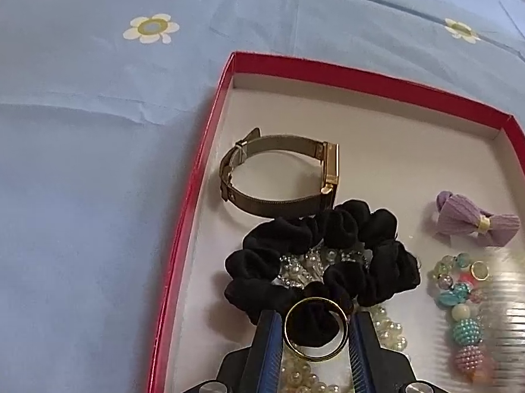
<question>Tell me how far it is between the purple bow @ (458, 215) and the black scrunchie @ (349, 225). Answer in m. Leave out the unit.</question>
<answer>0.067</answer>
<question>How wide does the watch @ (253, 145) measure, in m? Leave out the unit.</question>
<answer>0.060</answer>
<question>In terms of depth, which comes first from the camera: the black scrunchie @ (349, 225) or the watch @ (253, 145)?</question>
<answer>black scrunchie</answer>
